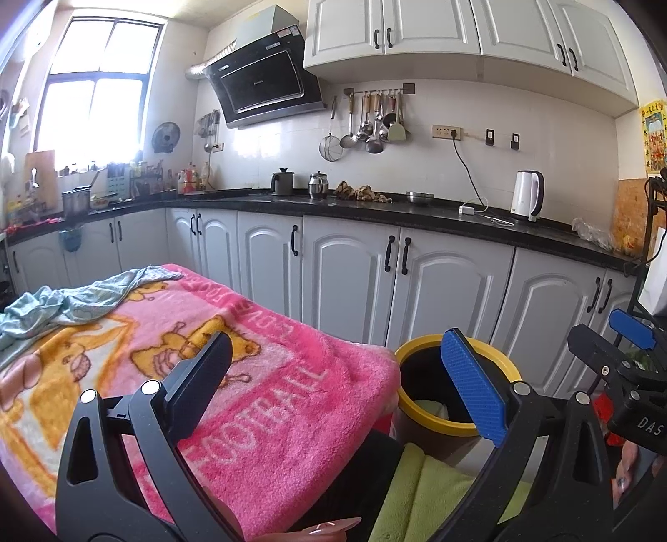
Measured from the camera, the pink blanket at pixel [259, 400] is 28.7 cm away.
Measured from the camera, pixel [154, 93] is 152.6 cm away.
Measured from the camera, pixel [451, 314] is 81.4 cm away.
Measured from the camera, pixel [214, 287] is 60.0 cm away.
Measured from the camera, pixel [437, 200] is 121.9 cm away.
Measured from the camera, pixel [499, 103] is 92.8 cm away.
